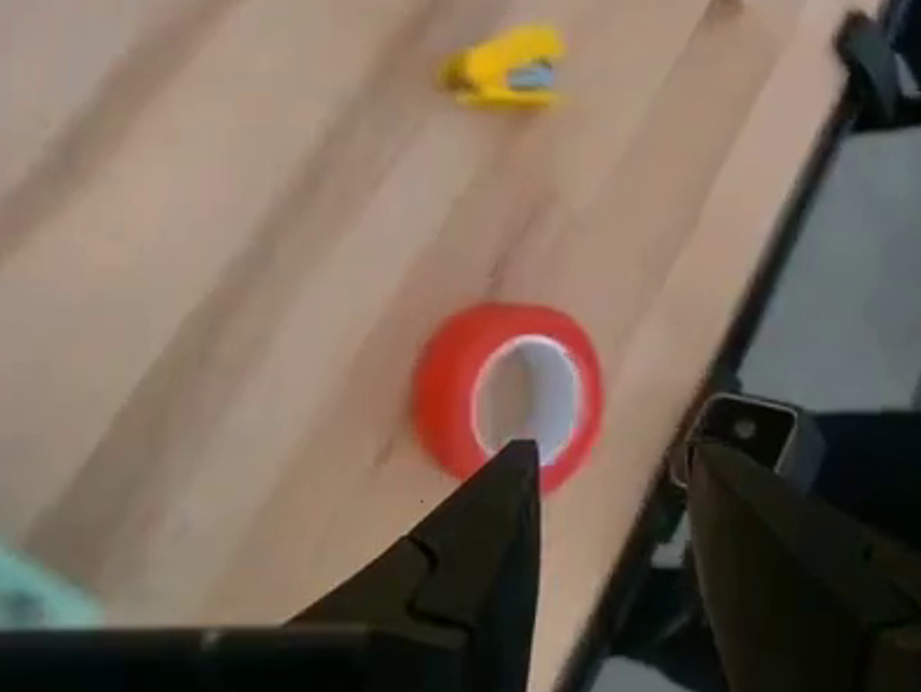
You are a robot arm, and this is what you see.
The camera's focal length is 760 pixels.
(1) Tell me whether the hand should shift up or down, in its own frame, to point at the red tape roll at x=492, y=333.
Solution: Down.
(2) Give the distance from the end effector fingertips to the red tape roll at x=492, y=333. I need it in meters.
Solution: 0.129m.
